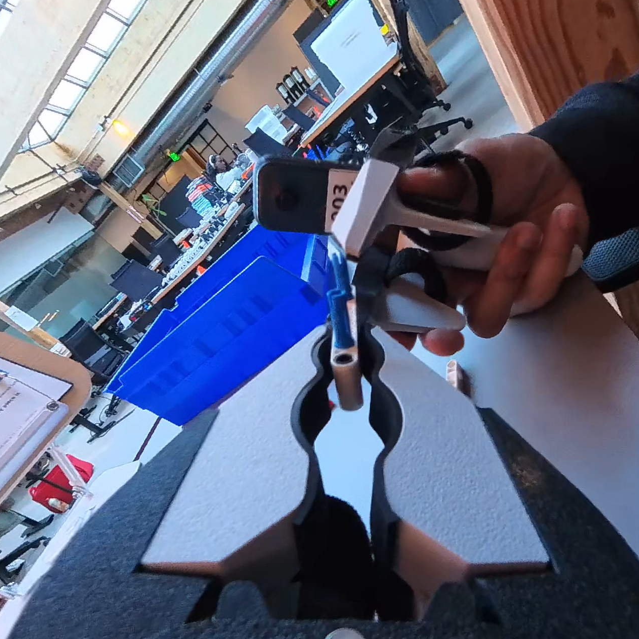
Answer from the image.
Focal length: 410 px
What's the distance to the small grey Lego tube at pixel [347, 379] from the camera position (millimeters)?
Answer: Approximately 113 mm.
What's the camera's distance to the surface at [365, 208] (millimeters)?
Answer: Approximately 148 mm.
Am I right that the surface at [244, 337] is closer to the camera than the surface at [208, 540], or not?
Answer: Nope.
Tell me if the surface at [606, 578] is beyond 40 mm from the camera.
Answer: Yep.
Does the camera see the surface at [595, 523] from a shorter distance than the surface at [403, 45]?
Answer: Yep.
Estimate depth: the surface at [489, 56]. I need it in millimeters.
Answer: Approximately 732 mm.
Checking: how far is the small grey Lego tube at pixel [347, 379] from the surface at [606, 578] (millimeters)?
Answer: Approximately 72 mm.
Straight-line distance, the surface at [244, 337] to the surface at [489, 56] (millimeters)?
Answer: Approximately 648 mm.
